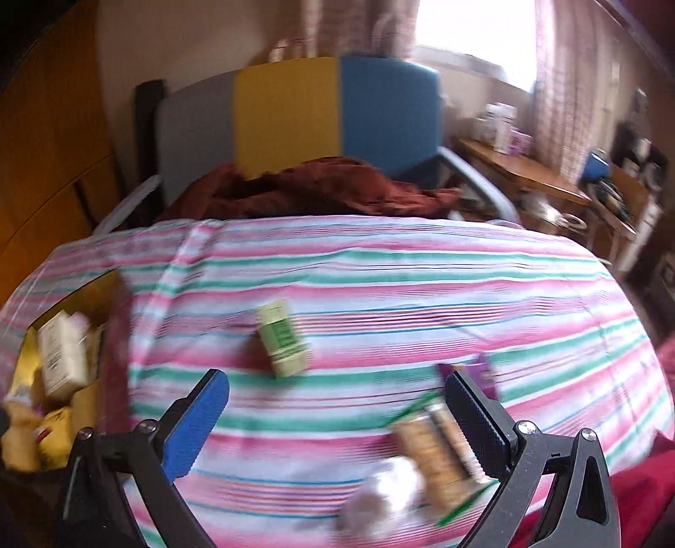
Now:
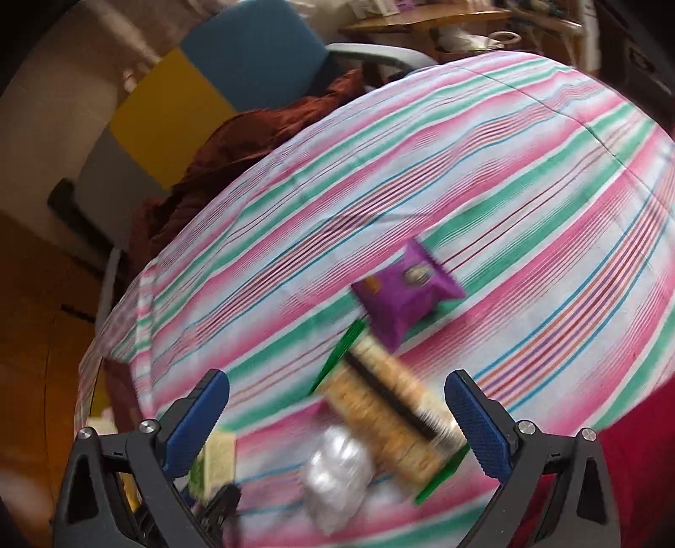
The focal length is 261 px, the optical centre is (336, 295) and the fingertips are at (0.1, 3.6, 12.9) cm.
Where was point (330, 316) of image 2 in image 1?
[406, 377]
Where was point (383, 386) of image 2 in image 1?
[444, 437]
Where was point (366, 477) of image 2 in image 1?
[417, 500]
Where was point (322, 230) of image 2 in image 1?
[415, 312]
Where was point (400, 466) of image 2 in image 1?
[440, 495]
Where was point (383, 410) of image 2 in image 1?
[442, 453]
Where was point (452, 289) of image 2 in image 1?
[496, 393]
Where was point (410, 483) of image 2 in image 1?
[444, 509]
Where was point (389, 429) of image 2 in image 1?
[441, 467]
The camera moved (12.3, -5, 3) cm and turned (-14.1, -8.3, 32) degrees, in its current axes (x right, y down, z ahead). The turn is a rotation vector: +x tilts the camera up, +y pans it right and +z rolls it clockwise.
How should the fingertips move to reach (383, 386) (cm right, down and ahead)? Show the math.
In image 1: (444, 437)
Lens distortion: too large to triangulate
Estimated depth ≈ 14.0 cm
Right of the camera ≈ 2.7 cm
Down from the camera ≈ 5.2 cm
From the fingertips = (right, down, depth) − fingertips = (2.7, 5.2, 14.0) − (0.1, 3.6, 12.9) = (2.6, 1.6, 1.1) cm
Would the fingertips close on that exact spot? maybe
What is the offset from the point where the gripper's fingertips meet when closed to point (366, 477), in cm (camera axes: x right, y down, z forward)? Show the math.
In image 1: (417, 500)
Lens distortion: too large to triangulate
Estimated depth ≈ 12.3 cm
Right of the camera ≈ 1.8 cm
Down from the camera ≈ 10.6 cm
From the fingertips = (right, down, depth) − fingertips = (1.8, 10.6, 12.3) − (0.1, 3.6, 12.9) = (1.7, 7.0, -0.6) cm
Would the fingertips close on that exact spot? no
